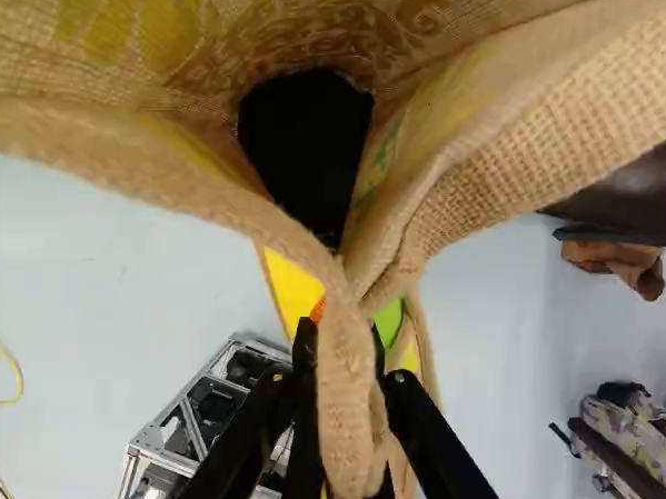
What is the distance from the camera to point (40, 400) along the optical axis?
1.10 m

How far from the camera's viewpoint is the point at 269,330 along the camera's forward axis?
1.04 m

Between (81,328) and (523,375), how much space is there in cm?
180.1

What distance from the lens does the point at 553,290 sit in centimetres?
98.9

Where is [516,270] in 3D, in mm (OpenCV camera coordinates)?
(692, 81, 982)

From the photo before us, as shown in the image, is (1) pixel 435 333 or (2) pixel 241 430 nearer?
(2) pixel 241 430

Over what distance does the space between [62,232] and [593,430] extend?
2225 mm

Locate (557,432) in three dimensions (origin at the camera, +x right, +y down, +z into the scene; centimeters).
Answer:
(97.0, 79.2, 105.8)

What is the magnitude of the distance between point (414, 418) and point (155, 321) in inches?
47.85

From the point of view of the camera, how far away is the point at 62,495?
1157 mm

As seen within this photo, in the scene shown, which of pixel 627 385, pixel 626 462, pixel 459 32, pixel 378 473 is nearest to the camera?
pixel 378 473

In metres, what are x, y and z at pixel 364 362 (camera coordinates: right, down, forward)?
(0.008, 0.029, 0.065)

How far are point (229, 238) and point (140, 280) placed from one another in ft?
1.30

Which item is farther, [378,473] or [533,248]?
[533,248]

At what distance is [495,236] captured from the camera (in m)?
0.97

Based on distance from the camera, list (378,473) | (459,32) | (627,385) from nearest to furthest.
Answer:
1. (378,473)
2. (459,32)
3. (627,385)

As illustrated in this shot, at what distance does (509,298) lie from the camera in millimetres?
996

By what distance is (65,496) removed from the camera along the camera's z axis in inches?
45.58

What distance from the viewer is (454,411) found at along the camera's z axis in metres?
1.06

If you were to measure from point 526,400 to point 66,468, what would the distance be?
6.847 ft

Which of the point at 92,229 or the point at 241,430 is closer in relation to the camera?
the point at 241,430

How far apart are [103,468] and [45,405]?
0.39m

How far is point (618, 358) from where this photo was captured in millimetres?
1018
